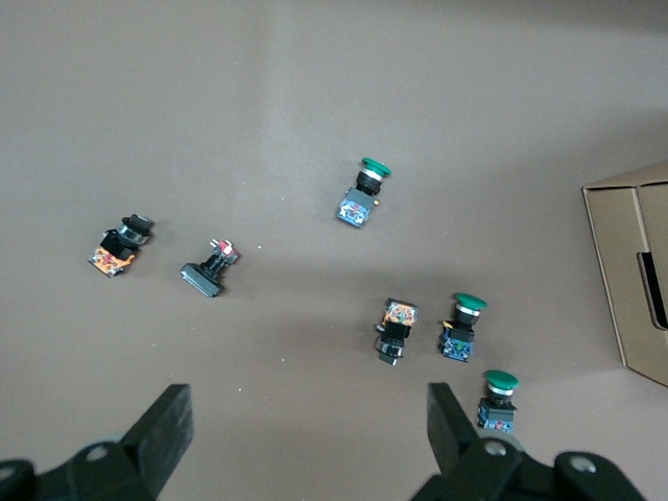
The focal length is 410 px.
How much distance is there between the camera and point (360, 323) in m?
0.505

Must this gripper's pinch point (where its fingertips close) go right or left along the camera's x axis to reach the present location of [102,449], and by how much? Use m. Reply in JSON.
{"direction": "left", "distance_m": 0.052}

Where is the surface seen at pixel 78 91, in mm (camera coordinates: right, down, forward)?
(-305, -191, 474)

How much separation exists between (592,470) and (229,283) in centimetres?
44.7

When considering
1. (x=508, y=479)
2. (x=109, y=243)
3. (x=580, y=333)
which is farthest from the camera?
(x=580, y=333)

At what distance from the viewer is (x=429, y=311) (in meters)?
0.506

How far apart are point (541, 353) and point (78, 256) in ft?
1.940

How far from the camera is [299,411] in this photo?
20.25 inches

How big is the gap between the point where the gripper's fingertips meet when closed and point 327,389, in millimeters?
367

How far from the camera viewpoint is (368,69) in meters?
0.479

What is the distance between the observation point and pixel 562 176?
495 millimetres

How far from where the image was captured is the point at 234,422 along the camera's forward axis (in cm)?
51.4

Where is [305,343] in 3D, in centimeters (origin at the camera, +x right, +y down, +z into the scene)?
(-3.9, 11.5, 50.6)

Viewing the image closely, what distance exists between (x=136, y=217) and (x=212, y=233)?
0.288 ft

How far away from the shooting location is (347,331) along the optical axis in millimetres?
506

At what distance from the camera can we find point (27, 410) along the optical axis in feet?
1.663

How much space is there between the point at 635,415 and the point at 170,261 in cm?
62.9

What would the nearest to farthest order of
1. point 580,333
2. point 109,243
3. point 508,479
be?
point 508,479
point 109,243
point 580,333

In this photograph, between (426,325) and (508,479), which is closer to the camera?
(508,479)

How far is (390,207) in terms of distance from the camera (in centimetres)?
49.4

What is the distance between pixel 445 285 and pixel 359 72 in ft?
0.913

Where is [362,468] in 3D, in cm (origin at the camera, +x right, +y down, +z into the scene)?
(3.4, 28.1, 52.3)

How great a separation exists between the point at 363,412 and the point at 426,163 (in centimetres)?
32.3

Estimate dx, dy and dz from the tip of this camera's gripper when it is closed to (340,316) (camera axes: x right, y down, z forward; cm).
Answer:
(1.6, 2.1, 34.0)

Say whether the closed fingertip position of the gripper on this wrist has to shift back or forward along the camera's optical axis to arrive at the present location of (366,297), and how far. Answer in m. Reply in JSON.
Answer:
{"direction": "forward", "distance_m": 0.339}

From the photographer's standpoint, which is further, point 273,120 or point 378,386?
point 378,386
